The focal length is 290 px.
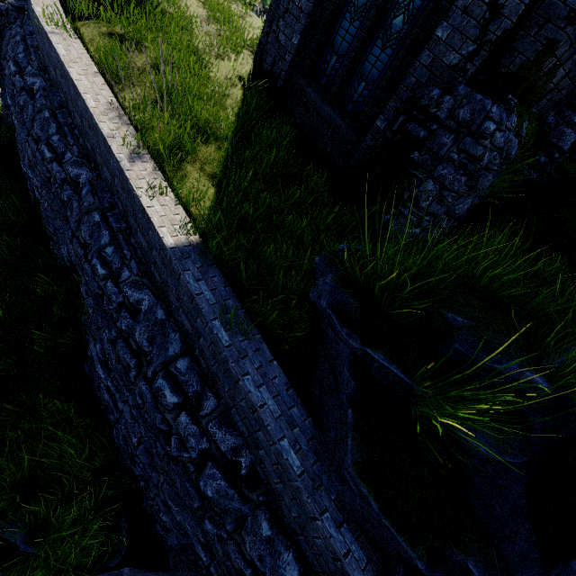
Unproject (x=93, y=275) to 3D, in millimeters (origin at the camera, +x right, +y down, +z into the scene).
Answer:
(-3171, -198, 4688)

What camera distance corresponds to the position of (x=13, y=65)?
6.22 m

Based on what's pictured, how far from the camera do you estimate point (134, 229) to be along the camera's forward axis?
4512 millimetres

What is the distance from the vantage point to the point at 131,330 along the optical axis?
14.2ft

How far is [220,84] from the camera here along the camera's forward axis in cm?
665

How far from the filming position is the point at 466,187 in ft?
16.1

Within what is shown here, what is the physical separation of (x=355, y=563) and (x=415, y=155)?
5591 millimetres

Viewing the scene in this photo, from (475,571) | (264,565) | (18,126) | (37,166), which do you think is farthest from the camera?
(18,126)

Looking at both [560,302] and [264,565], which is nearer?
[264,565]

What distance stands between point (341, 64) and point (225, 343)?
254 inches

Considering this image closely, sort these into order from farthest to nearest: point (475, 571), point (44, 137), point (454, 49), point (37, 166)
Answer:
1. point (37, 166)
2. point (44, 137)
3. point (454, 49)
4. point (475, 571)

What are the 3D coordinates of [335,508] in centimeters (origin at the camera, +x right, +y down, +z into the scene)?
(46, 216, 282)

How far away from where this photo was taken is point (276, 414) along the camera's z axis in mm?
3094

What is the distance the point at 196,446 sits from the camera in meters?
3.64

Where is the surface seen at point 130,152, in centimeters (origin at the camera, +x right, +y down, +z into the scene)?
(-240, -207, 440)

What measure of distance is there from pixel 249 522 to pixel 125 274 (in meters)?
3.77

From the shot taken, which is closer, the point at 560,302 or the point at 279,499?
the point at 279,499

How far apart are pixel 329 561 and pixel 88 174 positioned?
259 inches

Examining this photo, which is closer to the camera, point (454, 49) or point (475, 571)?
point (475, 571)

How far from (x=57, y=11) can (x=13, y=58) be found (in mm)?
1653

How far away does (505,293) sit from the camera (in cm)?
329

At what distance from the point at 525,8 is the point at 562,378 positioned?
4.76 metres

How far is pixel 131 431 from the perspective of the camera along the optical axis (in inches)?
188
